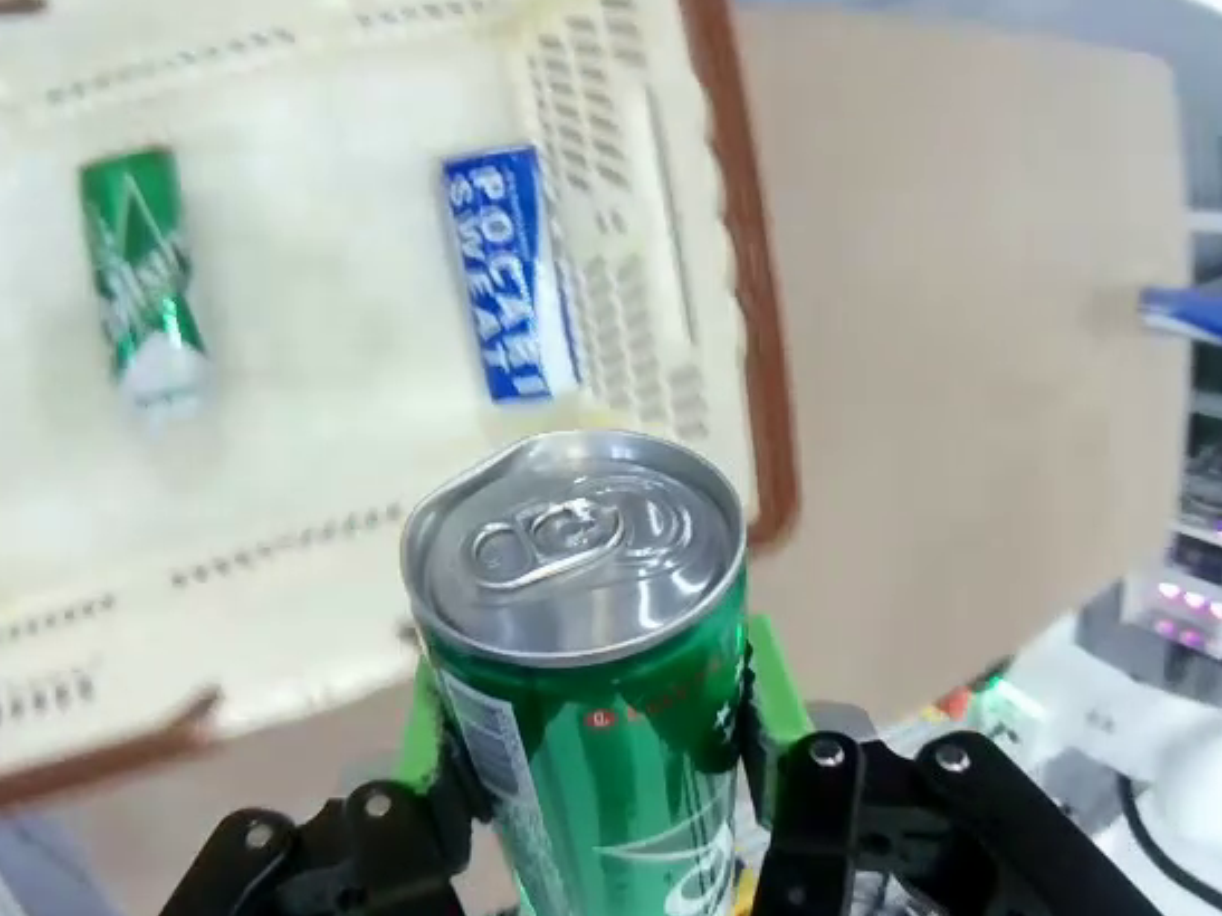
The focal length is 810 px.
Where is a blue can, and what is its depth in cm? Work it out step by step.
Position in the image: (494, 184)
Edge pixels: (486, 153), (537, 400)
Apparent span = √((537 - 486)² + (400 - 153)²) = 252 px
Real span ≈ 13.0 cm
Depth = focal length × real span / apparent span = 810 × 13.0 / 252 = 41.8 cm
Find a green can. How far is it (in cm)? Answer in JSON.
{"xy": [573, 573], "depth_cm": 12.0}
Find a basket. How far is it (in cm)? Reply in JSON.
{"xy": [92, 595], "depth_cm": 36.1}
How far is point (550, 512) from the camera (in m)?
0.130
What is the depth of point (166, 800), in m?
0.437
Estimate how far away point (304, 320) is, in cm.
41.5
